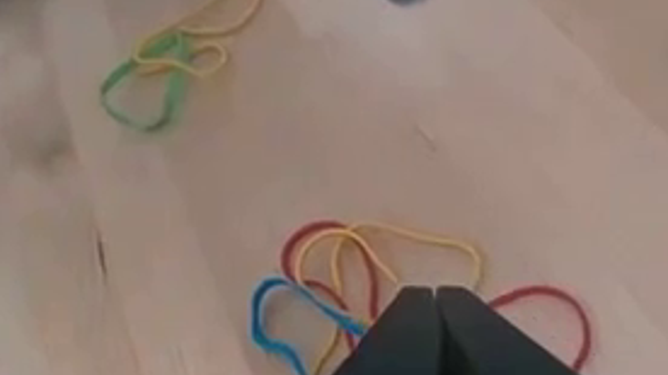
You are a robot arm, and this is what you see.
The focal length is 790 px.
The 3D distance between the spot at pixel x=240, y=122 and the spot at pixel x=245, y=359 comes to 13 centimeters.
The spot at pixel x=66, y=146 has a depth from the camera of 45 centimeters.
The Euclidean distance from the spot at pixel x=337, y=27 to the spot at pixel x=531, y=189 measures 14 centimeters.
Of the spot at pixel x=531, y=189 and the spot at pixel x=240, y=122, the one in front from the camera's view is the spot at pixel x=531, y=189.
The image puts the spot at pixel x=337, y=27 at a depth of 40 centimeters.
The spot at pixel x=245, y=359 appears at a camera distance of 32 centimeters.
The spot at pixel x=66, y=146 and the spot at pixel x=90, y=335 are 13 centimeters apart.
